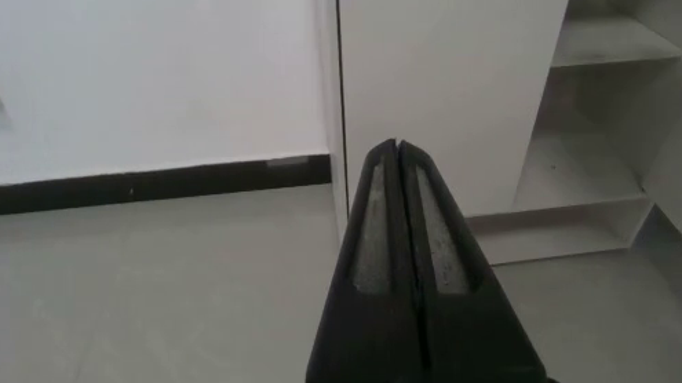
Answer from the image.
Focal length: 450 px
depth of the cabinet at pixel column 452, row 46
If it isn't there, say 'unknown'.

16.2 inches.

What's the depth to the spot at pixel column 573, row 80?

28.2 inches.

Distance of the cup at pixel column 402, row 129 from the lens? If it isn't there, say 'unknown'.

unknown

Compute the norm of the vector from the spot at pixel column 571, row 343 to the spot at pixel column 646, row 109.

12.9 inches.

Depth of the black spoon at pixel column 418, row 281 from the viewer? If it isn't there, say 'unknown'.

unknown

